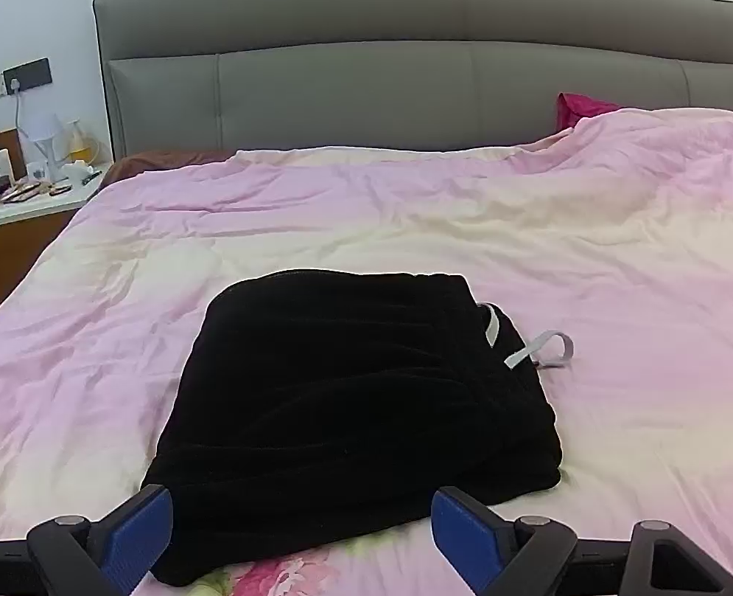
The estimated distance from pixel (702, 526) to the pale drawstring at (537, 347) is 0.243 m.
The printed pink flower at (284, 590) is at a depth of 0.329 m.
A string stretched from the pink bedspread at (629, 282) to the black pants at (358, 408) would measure 0.434 m.
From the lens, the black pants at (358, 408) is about 0.435 m away.
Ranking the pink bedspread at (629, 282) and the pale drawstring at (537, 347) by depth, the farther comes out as the pink bedspread.
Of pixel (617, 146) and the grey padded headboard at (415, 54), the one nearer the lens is pixel (617, 146).
